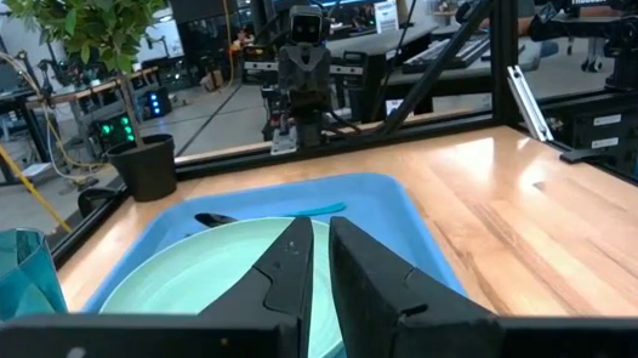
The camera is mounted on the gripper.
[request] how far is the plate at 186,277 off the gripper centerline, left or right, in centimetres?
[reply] left 11.6 cm
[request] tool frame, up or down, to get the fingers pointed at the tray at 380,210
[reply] down
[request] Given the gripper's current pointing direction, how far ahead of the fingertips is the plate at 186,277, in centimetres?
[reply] approx. 26.6 cm
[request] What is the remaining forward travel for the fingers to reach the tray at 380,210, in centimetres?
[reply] approx. 36.2 cm
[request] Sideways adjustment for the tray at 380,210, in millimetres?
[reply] right 114 mm
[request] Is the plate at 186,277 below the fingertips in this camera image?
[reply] yes
